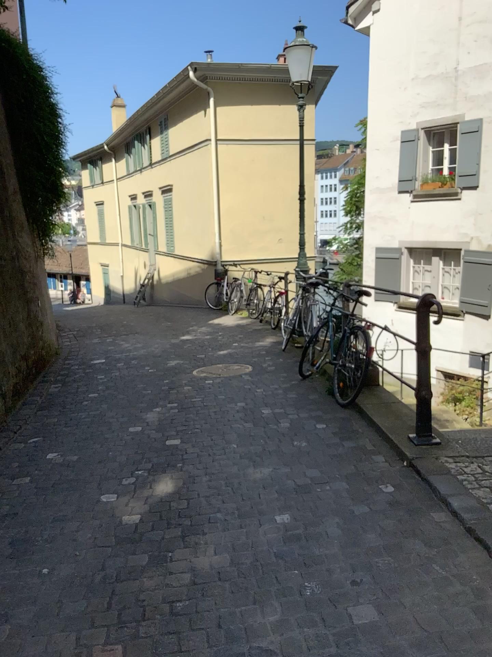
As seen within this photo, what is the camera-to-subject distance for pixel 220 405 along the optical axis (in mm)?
4941

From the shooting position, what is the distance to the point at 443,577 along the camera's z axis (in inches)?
87.4

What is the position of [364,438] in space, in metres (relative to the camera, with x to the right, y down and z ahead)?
(0.81, 0.78, 3.84)

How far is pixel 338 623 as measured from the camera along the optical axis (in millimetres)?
2002

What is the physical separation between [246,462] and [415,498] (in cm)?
111

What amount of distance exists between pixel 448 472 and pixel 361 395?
67.0 inches

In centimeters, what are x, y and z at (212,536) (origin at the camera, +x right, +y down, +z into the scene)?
(-17, 102, 268)

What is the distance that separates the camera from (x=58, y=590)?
2.33 metres

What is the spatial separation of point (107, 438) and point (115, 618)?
2.17 m

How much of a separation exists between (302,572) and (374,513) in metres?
0.61

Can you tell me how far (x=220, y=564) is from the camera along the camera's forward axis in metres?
2.43

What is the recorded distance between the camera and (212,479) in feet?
10.9

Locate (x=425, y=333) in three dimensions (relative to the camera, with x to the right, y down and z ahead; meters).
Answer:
(1.10, 0.04, 3.40)

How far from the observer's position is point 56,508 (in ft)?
10.1

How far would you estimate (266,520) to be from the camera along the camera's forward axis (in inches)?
110

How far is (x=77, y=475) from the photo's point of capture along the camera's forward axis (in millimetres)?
3535
